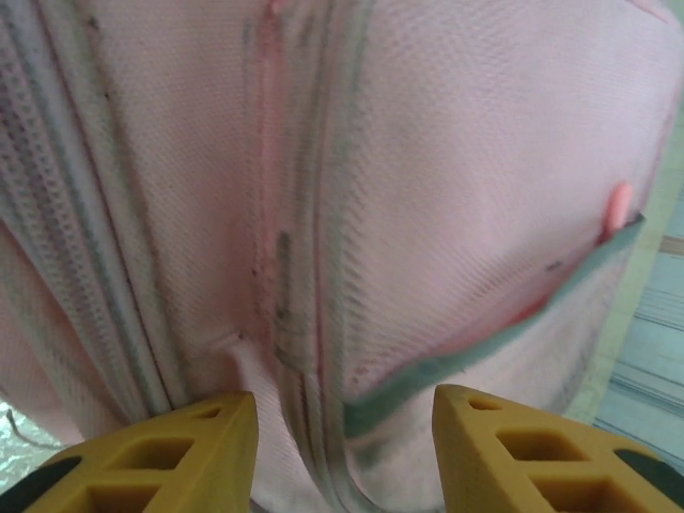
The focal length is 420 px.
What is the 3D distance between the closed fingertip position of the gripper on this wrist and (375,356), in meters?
0.01

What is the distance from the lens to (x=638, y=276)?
21.37 inches

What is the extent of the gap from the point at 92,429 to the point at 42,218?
4.4 centimetres

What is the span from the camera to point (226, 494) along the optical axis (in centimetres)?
7.1

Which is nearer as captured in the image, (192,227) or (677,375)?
(192,227)

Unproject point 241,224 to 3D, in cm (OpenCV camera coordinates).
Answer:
(-1.9, -0.6, 8.0)

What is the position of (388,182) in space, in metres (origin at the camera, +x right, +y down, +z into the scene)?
(0.010, -0.014, 0.084)

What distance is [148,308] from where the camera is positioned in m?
0.07

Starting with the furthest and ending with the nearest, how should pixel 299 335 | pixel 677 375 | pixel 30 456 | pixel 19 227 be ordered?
pixel 677 375
pixel 30 456
pixel 299 335
pixel 19 227

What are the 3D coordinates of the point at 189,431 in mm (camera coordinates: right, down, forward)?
(-26, 31, 73)

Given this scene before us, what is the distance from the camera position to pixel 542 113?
0.389 feet

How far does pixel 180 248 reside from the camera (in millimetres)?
76

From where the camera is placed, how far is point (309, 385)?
8.8cm

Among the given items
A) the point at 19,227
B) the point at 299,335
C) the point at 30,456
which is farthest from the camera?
the point at 30,456

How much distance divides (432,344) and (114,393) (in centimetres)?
7.4

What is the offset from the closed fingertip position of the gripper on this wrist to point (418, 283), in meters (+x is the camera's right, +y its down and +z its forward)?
(0.018, -0.027, 0.004)

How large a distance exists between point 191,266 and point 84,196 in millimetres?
22

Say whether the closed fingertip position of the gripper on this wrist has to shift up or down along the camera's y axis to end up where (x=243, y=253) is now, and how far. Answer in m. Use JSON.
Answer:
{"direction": "up", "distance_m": 0.034}

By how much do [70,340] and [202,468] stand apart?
0.115 ft

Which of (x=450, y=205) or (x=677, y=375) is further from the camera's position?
(x=677, y=375)

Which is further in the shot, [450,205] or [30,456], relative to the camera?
[30,456]

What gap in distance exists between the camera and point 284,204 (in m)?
0.08

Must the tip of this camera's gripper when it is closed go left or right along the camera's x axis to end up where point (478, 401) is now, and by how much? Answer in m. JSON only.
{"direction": "right", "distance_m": 0.027}

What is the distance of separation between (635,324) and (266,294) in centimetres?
72.4

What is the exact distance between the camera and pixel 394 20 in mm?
75

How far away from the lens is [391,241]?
0.09 metres

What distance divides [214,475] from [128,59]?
0.215ft
